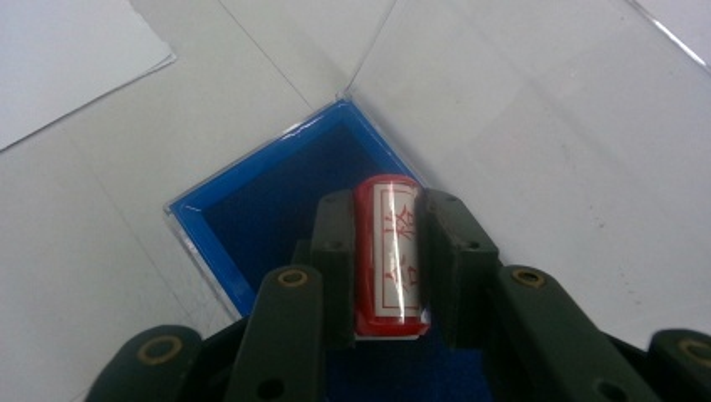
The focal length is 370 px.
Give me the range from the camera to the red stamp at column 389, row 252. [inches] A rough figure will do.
Approximately 4 in.

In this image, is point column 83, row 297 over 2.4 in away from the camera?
Yes

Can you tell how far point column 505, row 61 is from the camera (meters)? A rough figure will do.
It's 0.19 m away.

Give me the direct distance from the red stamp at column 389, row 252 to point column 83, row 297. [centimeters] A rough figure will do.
My estimate is 12 cm.

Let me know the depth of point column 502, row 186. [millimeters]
About 167 mm from the camera.

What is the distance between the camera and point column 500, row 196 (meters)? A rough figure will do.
It's 0.17 m away.

